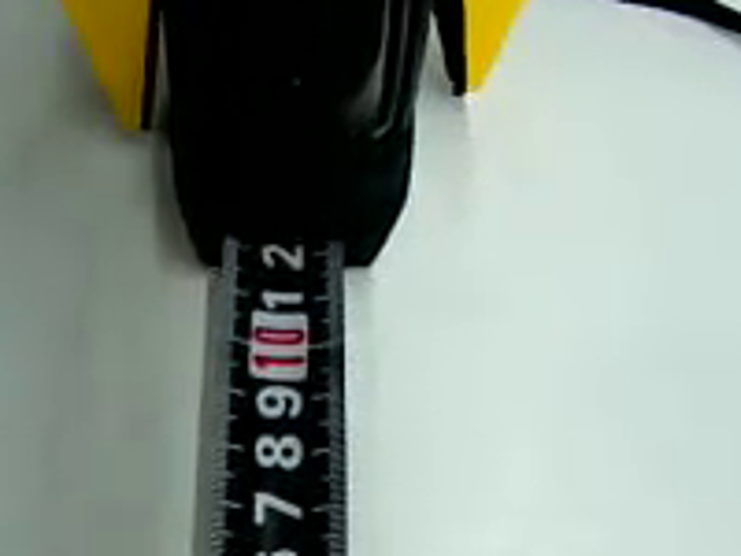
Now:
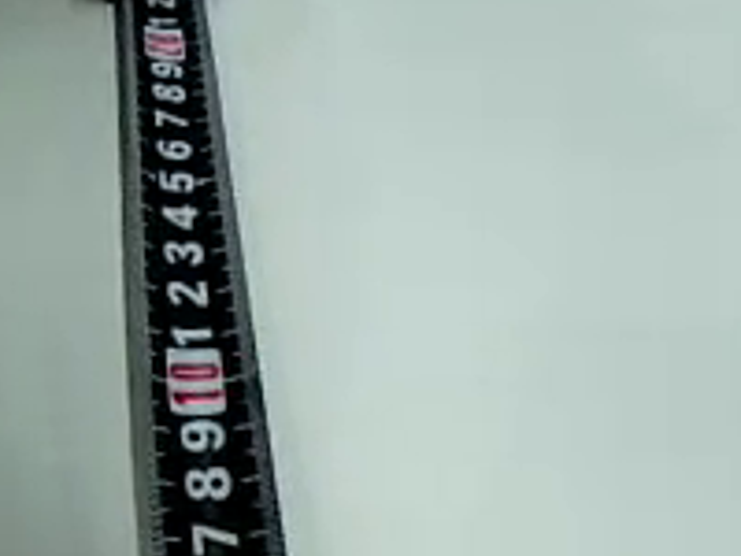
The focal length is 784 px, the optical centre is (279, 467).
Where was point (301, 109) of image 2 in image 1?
[461, 527]
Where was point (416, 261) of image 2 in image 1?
out of view
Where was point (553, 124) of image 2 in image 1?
out of view
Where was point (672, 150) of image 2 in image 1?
out of view
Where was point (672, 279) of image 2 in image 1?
out of view
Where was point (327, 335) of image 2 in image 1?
out of view
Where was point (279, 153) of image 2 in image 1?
out of view
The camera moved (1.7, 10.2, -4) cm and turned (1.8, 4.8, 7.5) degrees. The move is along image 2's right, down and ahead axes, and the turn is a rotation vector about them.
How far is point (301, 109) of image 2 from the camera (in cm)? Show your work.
In image 1: (461, 527)
Lens distortion: too large to triangulate
Depth ≈ 18.2 cm
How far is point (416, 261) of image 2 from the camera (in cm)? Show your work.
In image 1: out of view, so can't triangulate
Depth ≈ 16.6 cm
